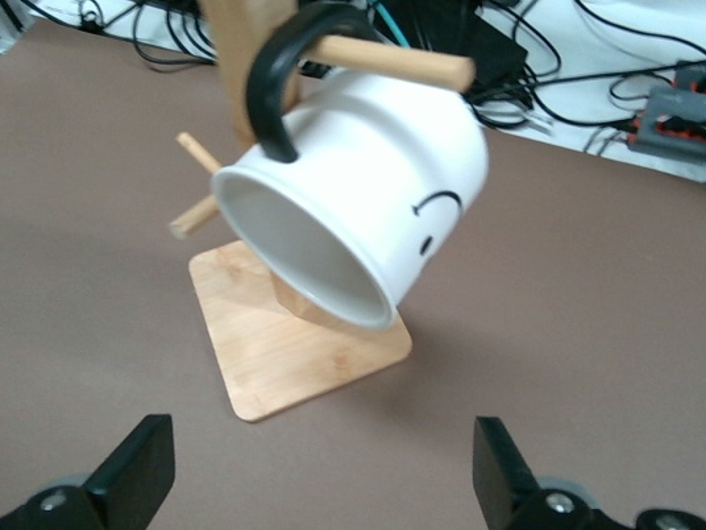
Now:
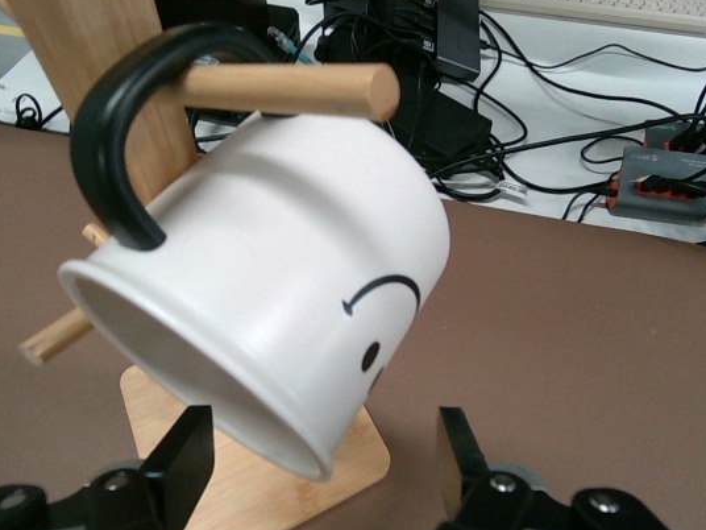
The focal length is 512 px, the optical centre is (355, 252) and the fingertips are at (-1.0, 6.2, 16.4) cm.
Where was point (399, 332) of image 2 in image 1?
[445, 232]
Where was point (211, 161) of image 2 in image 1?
[321, 100]
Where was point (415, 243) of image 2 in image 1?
[463, 170]
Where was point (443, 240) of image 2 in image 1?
[483, 169]
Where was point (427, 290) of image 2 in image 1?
[468, 204]
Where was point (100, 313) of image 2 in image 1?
[232, 203]
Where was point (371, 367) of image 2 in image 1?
[426, 253]
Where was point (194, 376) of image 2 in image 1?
[292, 255]
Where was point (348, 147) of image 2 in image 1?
[423, 99]
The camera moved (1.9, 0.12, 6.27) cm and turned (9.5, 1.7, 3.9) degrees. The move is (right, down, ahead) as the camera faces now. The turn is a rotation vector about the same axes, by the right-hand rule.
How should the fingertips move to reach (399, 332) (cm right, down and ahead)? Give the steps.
Same point in image 1: (445, 232)
Lens distortion: small
With the camera's turn undone = (445, 232) rotated by (-9.5, -1.7, -3.9) degrees = (431, 311)
Shift in x = 431 - 399 = 32 px
Pixels from centre = 431 - 355 = 76 px
Depth = (focal length · move right - pixels from centre · move ahead) / shift = (512 · 1.9 - 76 · 6.27) / 32 = (972.8 - 476.52) / 32 = 496.28 / 32 = 15.5 cm
Right of the camera = (x - centre x) · depth / focal length = (399 - 355) · 15.5 / 512 = 1.3 cm
Down from the camera = (y - centre y) · depth / focal length = (332 - 252) · 15.5 / 512 = 2.4 cm
Offset = (right, down, depth) - fingertips = (1.3, 2.4, 15.5) - (-1.0, 6.2, 16.4) = (2.3, -3.8, -0.9) cm
Would closing now pinch that exact spot? no
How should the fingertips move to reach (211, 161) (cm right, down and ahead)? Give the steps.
Same point in image 1: (321, 100)
Lens distortion: small
With the camera's turn undone = (321, 100) rotated by (-9.5, -1.7, -3.9) degrees = (300, 192)
Shift in x = 300 - 211 = 89 px
Pixels from centre = 300 - 355 = -55 px
Depth = (focal length · move right - pixels from centre · move ahead) / shift = (512 · 1.9 - (-55) · 6.27) / 89 = (972.8 - (-344.85)) / 89 = 1317.65 / 89 = 14.8 cm
Right of the camera = (x - centre x) · depth / focal length = (211 - 355) · 14.8 / 512 = -4.2 cm
Down from the camera = (y - centre y) · depth / focal length = (161 - 252) · 14.8 / 512 = -2.6 cm
Offset = (right, down, depth) - fingertips = (-4.2, -2.6, 14.8) - (-1.0, 6.2, 16.4) = (-3.2, -8.8, -1.6) cm
Would closing now pinch that exact spot? no
